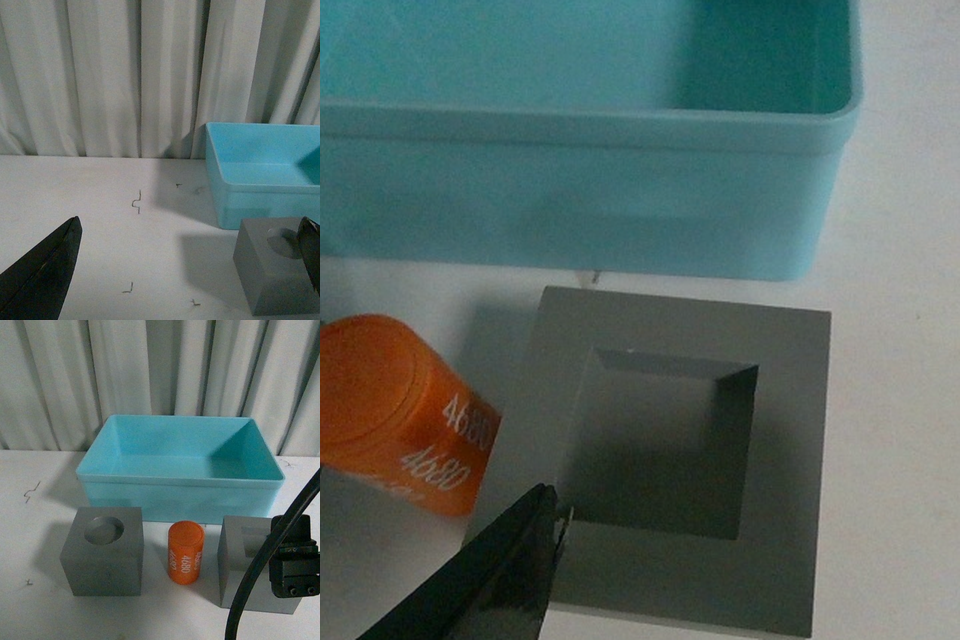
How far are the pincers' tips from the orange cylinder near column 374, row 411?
127 mm

